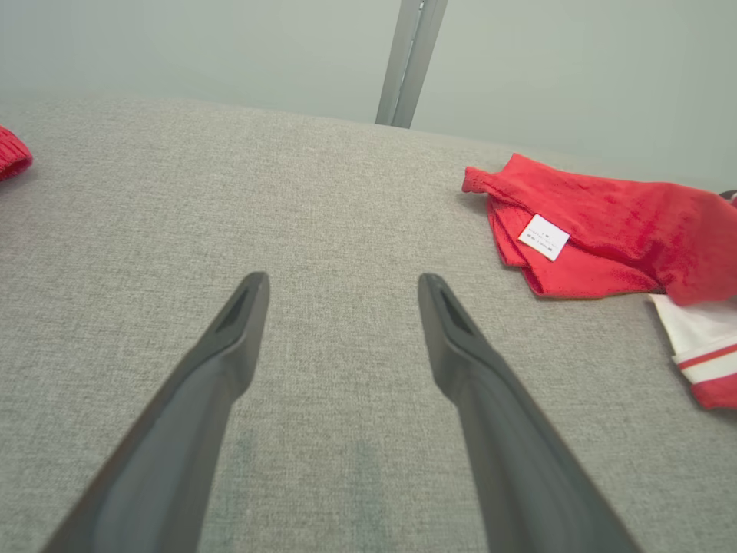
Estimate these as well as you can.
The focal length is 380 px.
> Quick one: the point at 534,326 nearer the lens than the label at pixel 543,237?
yes
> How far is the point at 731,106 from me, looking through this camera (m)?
0.793 meters or so.
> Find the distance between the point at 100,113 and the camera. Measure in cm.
Looks like 30.3 centimeters.
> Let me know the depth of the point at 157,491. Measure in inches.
It's 2.2 inches away.
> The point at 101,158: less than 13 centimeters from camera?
no
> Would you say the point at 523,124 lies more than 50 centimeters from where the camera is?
yes
